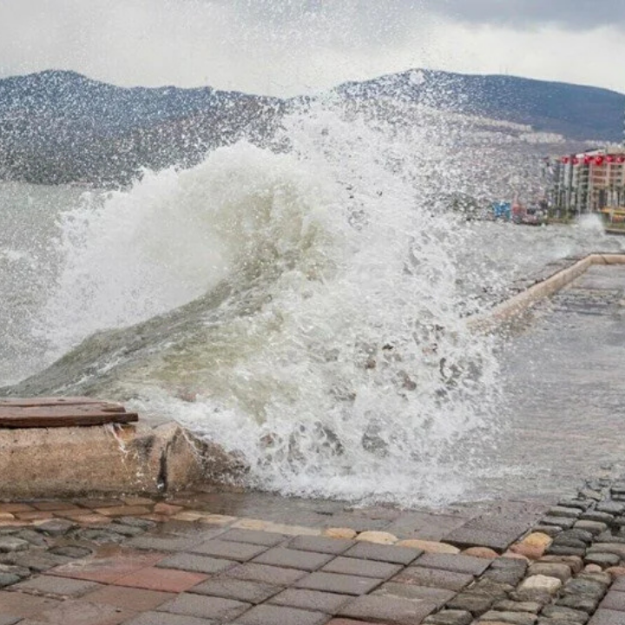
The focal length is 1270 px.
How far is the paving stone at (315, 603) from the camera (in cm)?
390.8
